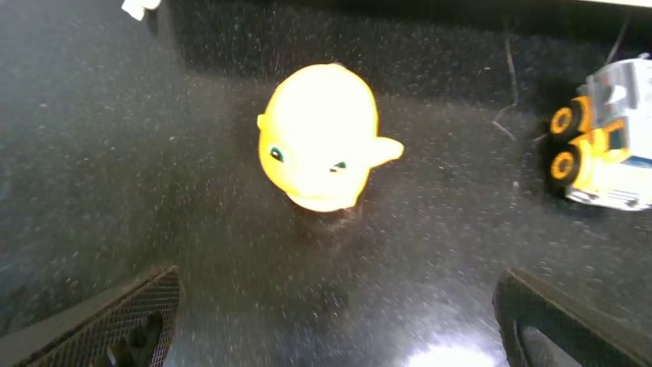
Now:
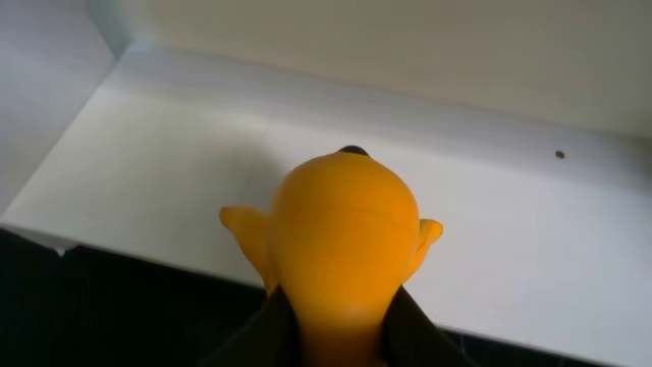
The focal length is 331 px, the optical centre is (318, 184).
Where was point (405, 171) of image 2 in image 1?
out of view
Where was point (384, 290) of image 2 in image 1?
moved
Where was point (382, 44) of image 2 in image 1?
out of view
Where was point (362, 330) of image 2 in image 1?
moved
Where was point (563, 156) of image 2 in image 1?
out of view
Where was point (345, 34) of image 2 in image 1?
out of view
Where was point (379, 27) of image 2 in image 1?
out of view
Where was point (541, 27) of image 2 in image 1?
out of view
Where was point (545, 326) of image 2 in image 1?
out of view
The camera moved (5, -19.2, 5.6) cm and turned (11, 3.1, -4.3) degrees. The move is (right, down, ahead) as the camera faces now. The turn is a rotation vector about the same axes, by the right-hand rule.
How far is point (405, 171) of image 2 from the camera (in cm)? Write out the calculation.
Same point in image 1: out of view, so can't triangulate
Estimated depth ≈ 26.8 cm
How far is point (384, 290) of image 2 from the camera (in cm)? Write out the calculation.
Same point in image 1: it moved, so can't triangulate
Estimated depth ≈ 7.7 cm
